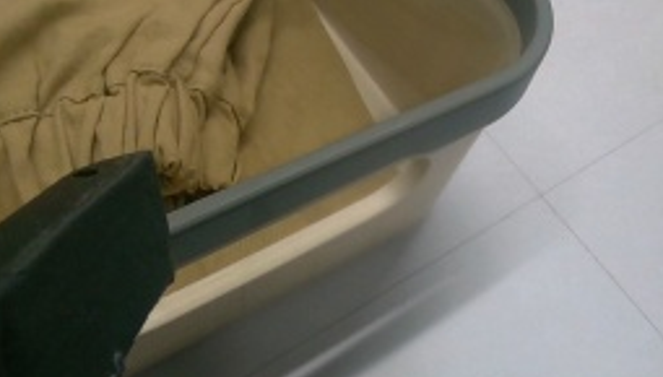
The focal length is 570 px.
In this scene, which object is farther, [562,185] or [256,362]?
[562,185]

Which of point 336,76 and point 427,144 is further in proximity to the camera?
point 336,76

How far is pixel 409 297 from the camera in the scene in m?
0.194

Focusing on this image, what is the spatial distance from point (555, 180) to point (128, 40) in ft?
0.545

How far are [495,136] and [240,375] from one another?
0.141m

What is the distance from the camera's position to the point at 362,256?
0.202m

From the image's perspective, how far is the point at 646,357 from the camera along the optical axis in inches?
7.45

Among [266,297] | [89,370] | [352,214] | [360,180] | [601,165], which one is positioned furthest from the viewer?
[601,165]

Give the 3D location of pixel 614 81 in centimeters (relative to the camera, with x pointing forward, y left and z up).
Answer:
(26.3, -13.8, 5.2)

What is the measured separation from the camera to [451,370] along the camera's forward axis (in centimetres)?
18.1

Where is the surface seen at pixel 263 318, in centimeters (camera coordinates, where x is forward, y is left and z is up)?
(18.6, 2.1, -4.3)

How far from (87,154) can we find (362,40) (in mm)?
122

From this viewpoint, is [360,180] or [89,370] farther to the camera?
[360,180]

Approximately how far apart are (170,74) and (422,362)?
4.75 inches

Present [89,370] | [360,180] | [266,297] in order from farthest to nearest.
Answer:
1. [266,297]
2. [360,180]
3. [89,370]

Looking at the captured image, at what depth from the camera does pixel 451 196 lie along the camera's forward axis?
0.219 m

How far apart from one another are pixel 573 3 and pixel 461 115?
0.661 feet

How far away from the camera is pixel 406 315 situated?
7.50 inches

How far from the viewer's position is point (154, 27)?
0.629 ft

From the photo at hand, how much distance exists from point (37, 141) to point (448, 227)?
0.135 m

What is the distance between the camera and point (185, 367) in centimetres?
17.6

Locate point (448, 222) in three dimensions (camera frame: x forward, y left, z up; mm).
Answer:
(212, -45, -13)

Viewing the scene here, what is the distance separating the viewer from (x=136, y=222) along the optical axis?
81 mm
